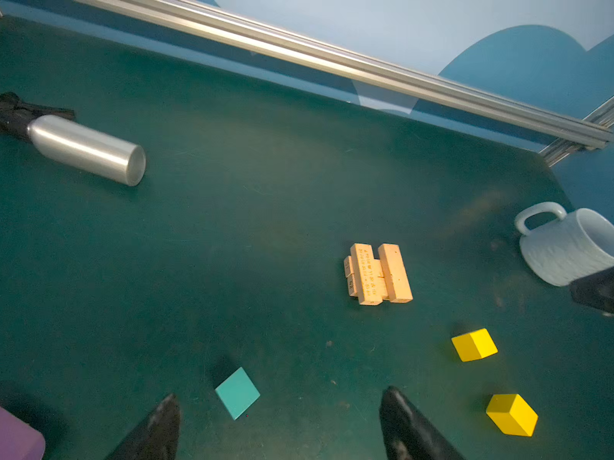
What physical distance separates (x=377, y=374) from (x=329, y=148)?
0.341m

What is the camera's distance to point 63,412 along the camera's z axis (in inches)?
7.24

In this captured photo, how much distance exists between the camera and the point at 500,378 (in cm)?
36.0

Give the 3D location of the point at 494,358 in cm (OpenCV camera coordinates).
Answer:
(25.8, 16.9, 37.4)

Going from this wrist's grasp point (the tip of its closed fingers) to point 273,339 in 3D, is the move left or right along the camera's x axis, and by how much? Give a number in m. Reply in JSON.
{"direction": "left", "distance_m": 0.028}

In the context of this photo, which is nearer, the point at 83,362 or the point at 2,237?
the point at 83,362

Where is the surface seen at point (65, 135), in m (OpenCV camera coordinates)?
(-0.265, -0.097, 0.265)

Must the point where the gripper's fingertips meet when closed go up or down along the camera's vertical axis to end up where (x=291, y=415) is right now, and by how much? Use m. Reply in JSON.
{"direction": "down", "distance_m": 0.117}

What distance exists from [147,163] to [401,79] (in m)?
0.461

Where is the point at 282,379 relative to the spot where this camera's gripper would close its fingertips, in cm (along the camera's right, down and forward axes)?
(-1.6, 8.9, 17.2)

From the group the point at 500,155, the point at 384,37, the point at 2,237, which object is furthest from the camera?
the point at 500,155

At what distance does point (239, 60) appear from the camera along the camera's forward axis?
47.8 cm

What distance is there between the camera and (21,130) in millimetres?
259

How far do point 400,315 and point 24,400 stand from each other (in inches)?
15.78

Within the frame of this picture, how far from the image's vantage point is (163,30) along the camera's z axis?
0.426 metres

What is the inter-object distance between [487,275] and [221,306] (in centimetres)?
43.0

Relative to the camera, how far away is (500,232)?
0.525 m

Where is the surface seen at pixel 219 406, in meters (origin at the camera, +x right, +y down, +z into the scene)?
(-0.085, 0.159, 0.227)

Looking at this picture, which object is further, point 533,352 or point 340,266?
point 533,352

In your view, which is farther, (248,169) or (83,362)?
(248,169)

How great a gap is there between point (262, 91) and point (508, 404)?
1.848 feet

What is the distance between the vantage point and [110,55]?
405 mm

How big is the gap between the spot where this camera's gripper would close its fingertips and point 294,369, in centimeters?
19.9

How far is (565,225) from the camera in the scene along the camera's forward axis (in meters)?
0.453

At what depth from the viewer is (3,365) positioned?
184mm

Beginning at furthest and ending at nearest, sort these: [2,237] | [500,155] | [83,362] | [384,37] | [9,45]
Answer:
1. [500,155]
2. [384,37]
3. [9,45]
4. [2,237]
5. [83,362]

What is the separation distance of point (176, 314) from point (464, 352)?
0.360 meters
